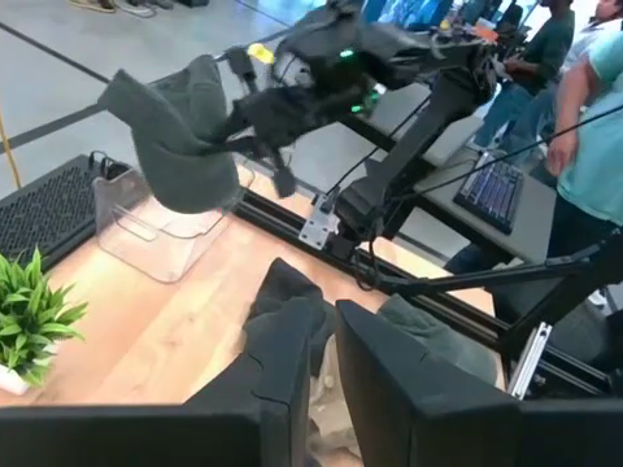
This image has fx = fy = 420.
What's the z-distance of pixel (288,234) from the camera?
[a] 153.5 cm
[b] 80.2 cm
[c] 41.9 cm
b
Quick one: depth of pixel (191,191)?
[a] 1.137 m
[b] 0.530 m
b
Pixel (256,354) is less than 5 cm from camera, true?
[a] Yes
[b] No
b
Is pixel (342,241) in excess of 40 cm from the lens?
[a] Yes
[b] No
a
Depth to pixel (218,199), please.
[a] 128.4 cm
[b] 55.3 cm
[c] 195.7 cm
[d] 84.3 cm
b
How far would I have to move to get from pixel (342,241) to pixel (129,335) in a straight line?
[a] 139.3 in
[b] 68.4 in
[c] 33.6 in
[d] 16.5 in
d
